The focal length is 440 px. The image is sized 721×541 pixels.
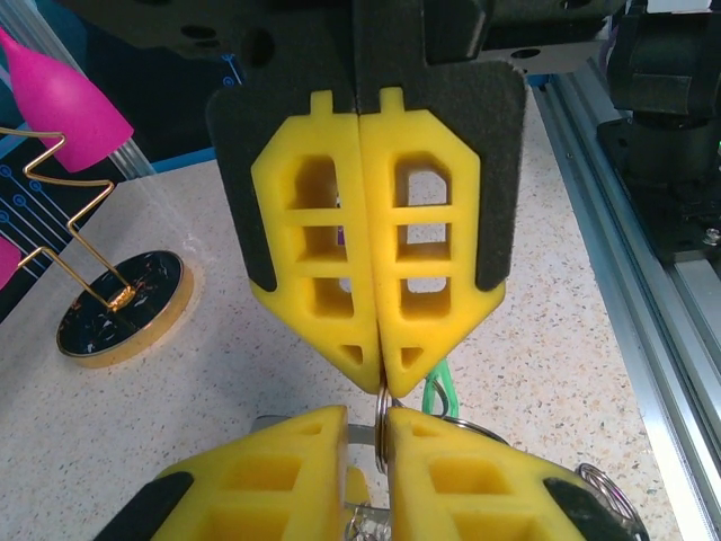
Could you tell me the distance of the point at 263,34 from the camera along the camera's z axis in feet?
0.234

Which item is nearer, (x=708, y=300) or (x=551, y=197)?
(x=708, y=300)

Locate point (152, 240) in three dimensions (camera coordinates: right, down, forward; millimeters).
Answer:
(-285, -40, 599)

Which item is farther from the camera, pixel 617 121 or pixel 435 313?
pixel 617 121

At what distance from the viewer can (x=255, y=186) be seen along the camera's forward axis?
7.9cm

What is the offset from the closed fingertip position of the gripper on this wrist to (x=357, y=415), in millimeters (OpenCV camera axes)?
(-3, 72, 227)

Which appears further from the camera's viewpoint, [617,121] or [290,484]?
[617,121]

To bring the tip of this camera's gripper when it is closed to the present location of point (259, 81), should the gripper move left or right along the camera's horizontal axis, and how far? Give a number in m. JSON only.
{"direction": "left", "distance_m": 0.018}

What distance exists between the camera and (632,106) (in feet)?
1.054

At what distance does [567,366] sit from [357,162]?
276 millimetres

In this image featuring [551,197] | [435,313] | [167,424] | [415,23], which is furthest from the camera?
[551,197]

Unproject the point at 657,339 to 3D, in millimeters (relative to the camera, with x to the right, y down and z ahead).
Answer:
(200, 47, 292)

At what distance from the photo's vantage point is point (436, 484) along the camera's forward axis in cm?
6.8

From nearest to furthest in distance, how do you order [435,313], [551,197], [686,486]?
1. [435,313]
2. [686,486]
3. [551,197]

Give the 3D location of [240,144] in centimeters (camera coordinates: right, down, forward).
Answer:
(-2.1, -2.2, 7.6)

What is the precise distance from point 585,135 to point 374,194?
475 mm

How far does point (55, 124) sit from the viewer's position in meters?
0.419

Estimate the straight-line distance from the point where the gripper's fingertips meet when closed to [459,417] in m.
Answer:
0.222

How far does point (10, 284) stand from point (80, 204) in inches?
6.86

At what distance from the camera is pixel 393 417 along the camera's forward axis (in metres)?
0.085

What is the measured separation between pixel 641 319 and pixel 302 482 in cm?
31.8

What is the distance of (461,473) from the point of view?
7.2cm

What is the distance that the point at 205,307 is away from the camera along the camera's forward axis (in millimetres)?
463

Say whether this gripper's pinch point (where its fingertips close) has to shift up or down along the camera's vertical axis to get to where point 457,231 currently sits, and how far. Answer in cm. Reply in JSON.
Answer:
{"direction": "up", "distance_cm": 4.1}

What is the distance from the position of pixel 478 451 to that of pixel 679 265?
334 millimetres

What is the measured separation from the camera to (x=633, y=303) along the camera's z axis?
1.037 feet

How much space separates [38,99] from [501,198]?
0.491m
